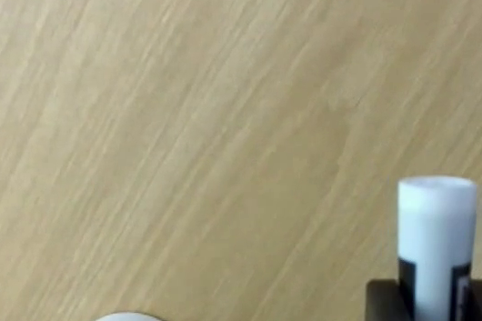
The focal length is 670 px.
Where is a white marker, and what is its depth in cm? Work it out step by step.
Pixel: (436, 198)
Edges: (401, 290), (467, 292)
Apparent size = √((467 − 401)² + (292 − 290)²) = 66 px
Real size ≈ 1.5 cm
Depth = focal length × real size ÷ apparent size = 670 × 1.5 ÷ 66 = 15.2 cm
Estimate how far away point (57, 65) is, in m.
0.36
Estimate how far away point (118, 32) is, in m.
0.35
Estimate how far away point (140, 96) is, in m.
0.36
